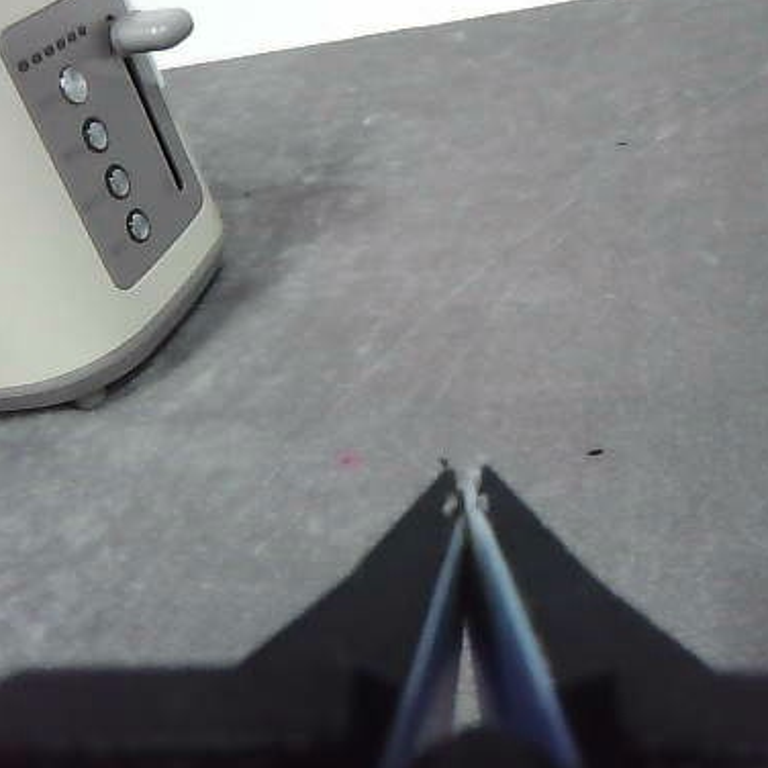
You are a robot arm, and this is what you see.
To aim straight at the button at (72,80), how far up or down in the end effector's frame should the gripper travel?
2.7 centimeters up
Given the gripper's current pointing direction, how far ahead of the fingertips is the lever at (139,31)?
Around 28.1 centimeters
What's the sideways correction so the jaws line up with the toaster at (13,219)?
16.7 centimeters left
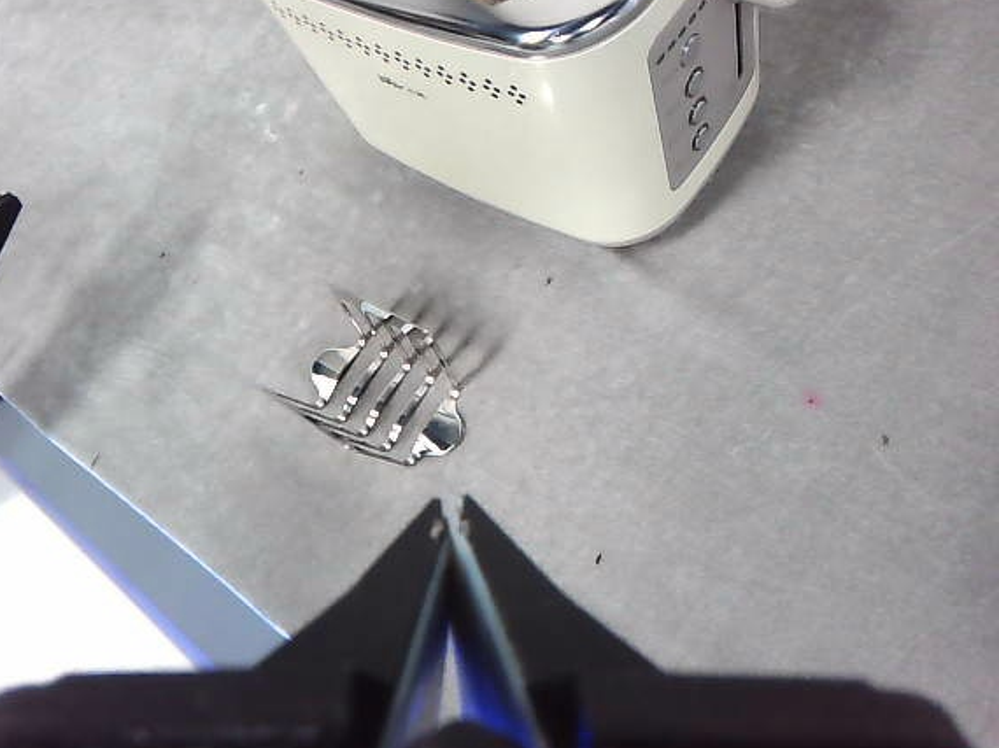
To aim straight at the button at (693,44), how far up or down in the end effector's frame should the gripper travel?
7.7 centimeters up
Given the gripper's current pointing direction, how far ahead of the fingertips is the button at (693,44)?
Around 26.6 centimeters
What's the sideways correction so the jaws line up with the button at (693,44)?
10.4 centimeters right
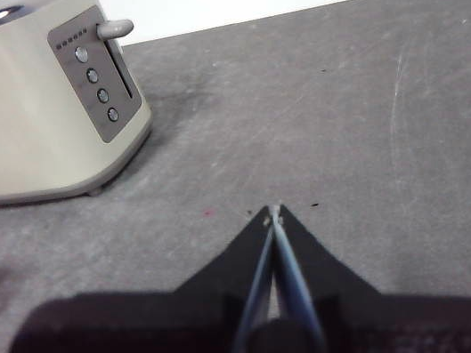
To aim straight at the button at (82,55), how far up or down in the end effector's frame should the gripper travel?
1.2 centimeters up
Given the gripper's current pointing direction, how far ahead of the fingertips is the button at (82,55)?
Around 25.4 centimeters
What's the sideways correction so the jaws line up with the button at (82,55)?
16.9 centimeters left
